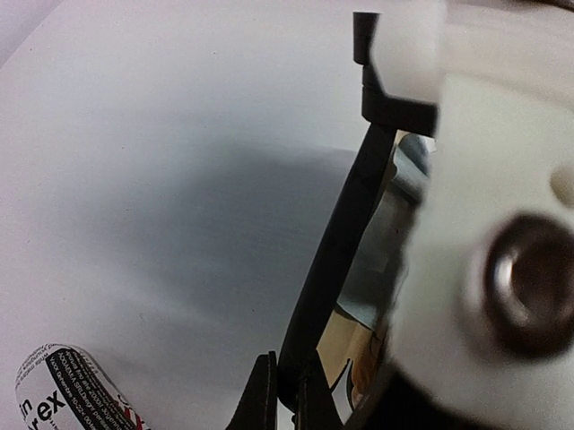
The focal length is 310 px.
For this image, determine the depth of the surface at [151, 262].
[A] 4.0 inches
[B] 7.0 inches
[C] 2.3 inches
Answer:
B
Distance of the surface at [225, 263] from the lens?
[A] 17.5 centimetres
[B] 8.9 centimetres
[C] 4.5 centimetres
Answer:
A
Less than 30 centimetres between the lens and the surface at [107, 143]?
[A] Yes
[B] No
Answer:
A
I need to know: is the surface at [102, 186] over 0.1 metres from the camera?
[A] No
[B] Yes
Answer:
B
